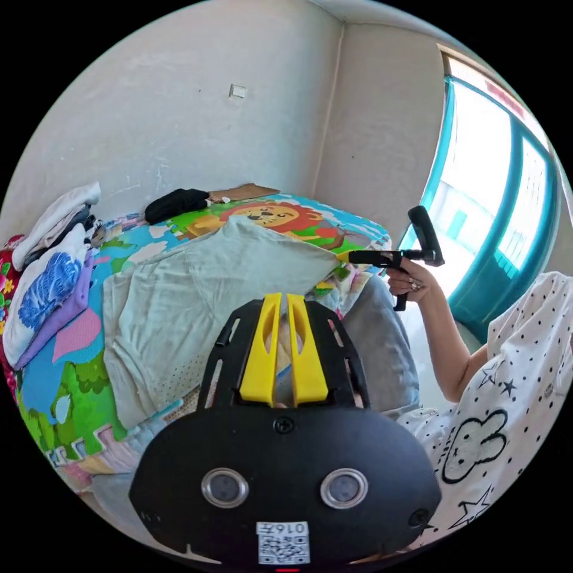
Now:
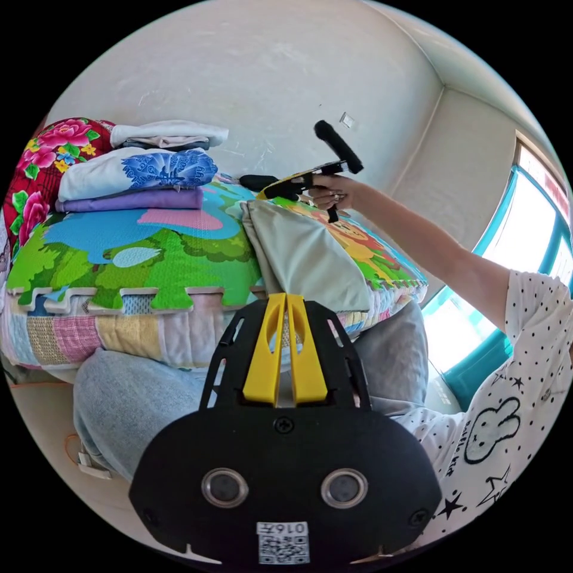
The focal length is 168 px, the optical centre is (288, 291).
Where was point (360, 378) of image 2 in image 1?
on the gripper
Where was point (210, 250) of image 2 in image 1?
[93, 377]
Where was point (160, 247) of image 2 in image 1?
[69, 391]
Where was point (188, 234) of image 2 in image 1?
[78, 362]
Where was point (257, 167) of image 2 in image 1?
[159, 188]
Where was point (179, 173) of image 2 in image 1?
[49, 298]
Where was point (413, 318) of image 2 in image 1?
[377, 304]
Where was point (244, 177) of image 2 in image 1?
[149, 207]
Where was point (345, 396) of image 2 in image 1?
on the gripper
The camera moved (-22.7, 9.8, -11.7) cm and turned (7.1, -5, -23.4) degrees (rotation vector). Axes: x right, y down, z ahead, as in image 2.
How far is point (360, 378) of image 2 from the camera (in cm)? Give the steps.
Same point in image 1: it moves with the camera, so can't triangulate
Depth ≈ 6.5 cm
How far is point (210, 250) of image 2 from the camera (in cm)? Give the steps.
Same point in image 1: (93, 377)
Lens distortion: too large to triangulate
Depth ≈ 27.9 cm
